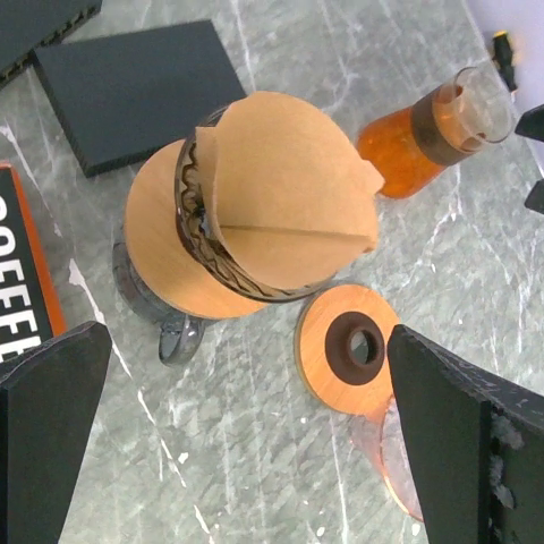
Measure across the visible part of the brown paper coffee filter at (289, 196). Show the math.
Actual size: about 9.6 cm
Edge pixels: (222, 116), (346, 264)
Apparent size = sqrt((346 - 222)^2 + (264 - 116)^2) = 193 px
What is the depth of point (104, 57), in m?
0.388
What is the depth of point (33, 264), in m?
0.313
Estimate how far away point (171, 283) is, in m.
0.294
